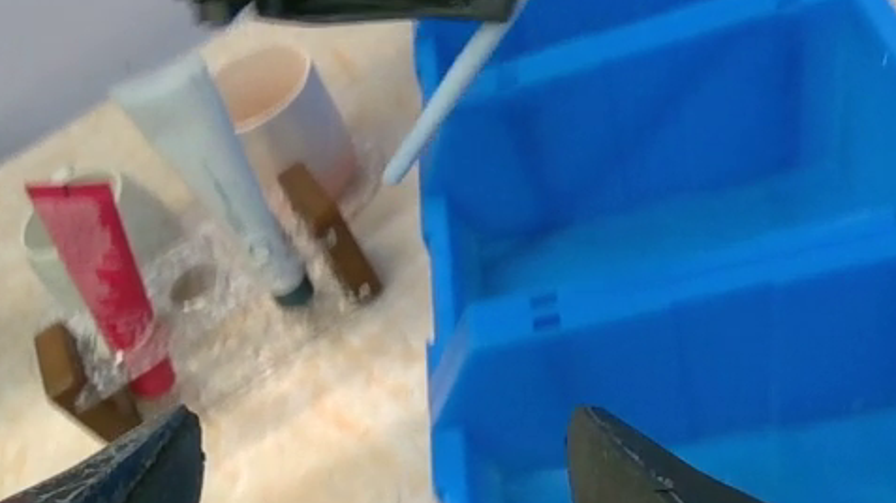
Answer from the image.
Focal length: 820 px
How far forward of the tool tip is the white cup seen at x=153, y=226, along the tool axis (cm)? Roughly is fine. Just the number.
30

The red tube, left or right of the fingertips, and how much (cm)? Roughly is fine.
16 left

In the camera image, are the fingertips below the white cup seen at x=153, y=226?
yes

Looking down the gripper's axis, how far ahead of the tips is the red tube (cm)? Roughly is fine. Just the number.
22

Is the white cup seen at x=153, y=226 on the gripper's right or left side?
left

